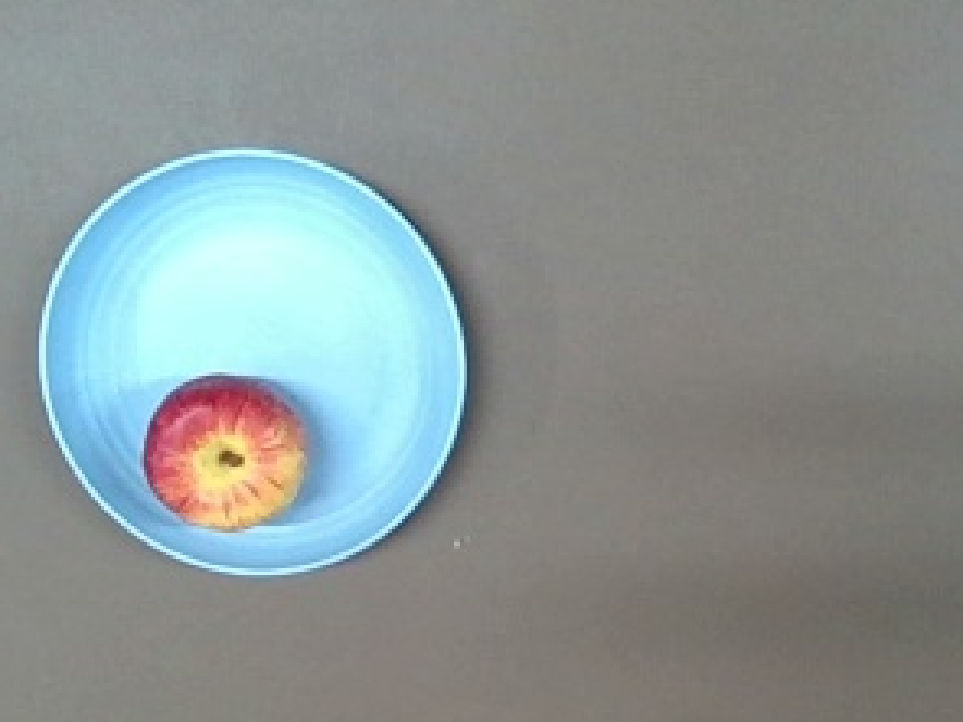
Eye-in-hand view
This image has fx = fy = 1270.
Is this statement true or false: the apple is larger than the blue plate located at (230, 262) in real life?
false
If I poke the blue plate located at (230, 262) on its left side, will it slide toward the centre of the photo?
yes
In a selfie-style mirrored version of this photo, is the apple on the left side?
no
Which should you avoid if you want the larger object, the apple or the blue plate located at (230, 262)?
the apple
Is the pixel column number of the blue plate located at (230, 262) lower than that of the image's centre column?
yes
